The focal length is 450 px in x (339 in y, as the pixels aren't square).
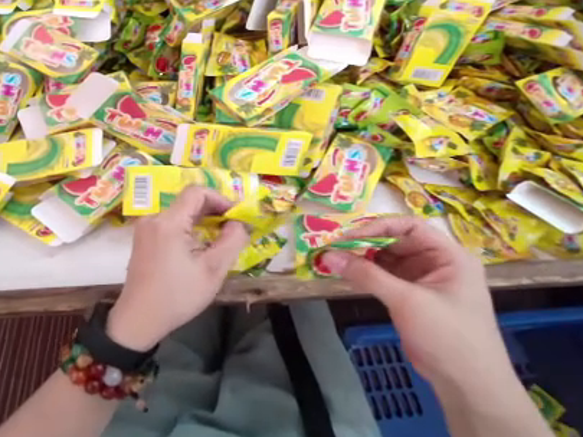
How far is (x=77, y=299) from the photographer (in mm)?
363

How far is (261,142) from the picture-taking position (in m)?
0.39

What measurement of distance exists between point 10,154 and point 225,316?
1.196 ft

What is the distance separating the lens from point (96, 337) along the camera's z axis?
0.941 ft

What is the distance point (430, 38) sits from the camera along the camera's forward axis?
414 millimetres

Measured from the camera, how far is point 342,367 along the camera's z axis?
1.846ft

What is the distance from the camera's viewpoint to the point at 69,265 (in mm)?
400

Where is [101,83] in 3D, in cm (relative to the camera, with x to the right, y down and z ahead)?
(-16.2, -14.9, 34.4)

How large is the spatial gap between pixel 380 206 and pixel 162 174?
0.665 feet

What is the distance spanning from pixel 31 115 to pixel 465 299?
1.320 feet

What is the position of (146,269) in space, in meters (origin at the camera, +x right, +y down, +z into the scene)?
(-0.090, 0.042, 0.290)

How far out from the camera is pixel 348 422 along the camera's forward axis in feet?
1.68

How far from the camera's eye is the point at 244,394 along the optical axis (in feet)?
1.65

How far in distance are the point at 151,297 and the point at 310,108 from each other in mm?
247

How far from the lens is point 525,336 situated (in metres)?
1.13

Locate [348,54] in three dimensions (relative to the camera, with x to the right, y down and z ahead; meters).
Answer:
(0.055, -0.193, 0.388)
